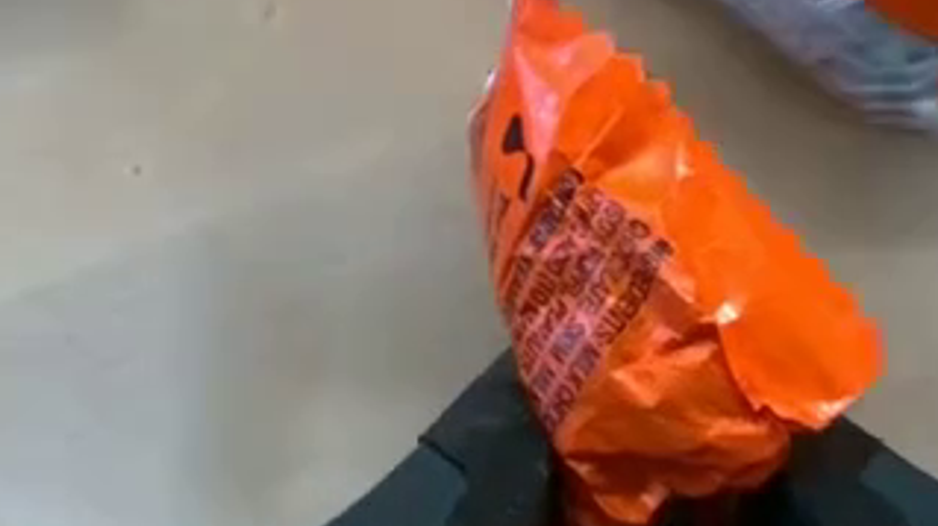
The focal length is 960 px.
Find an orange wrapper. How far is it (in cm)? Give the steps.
Position in the image: (695, 342)
Edge pixels: (516, 357), (845, 291)
Size in the image = sqrt((845 - 516)^2 + (357 - 291)^2) = 336 px
Actual size: about 2.7 cm
Depth = focal length * actual size / size in the image = 960 * 2.7 / 336 = 7.7 cm
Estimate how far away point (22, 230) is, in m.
0.123
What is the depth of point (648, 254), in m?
0.073
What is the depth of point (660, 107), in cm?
8.0
